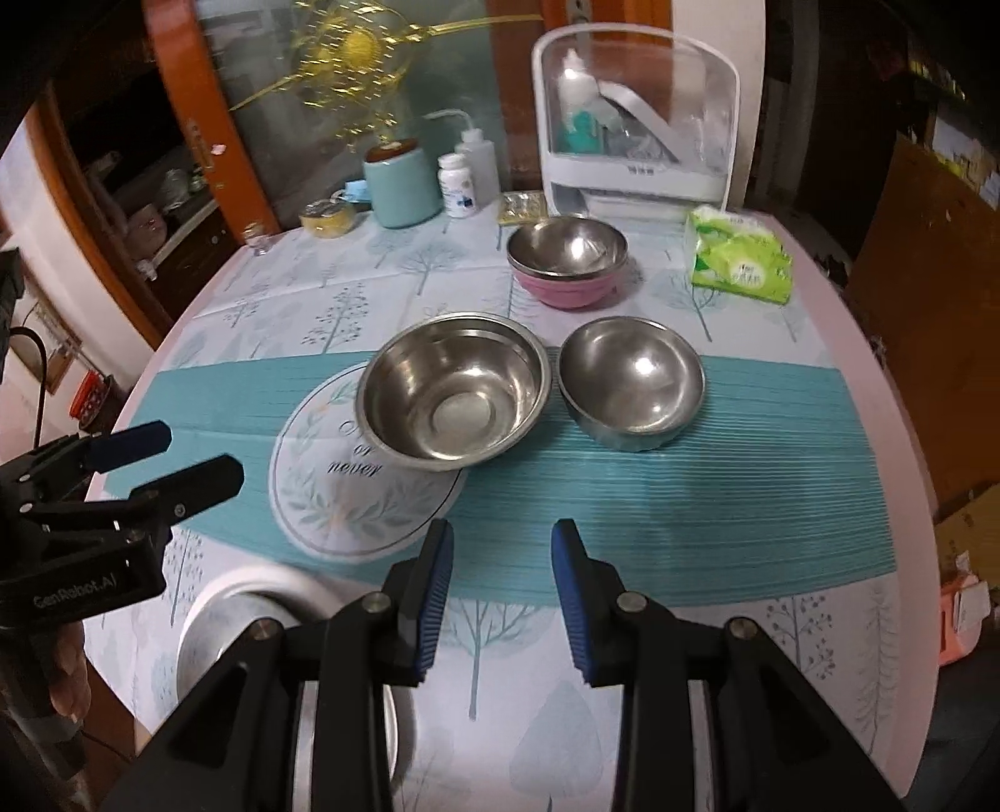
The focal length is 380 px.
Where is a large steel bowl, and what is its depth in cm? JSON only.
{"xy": [454, 394], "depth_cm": 33.5}
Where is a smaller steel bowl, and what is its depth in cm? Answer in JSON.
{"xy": [632, 381], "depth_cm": 28.4}
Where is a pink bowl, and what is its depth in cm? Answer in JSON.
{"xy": [566, 260], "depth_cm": 37.3}
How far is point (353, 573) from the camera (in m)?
0.26
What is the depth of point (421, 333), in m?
0.32
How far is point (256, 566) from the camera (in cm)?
24.8
